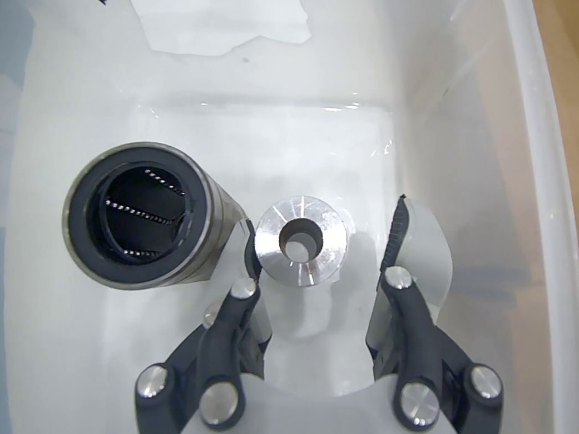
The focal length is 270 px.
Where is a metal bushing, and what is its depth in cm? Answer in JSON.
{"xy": [144, 219], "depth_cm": 11.7}
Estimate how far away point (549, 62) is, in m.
0.197
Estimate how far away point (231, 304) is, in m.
0.083
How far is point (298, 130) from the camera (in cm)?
17.3
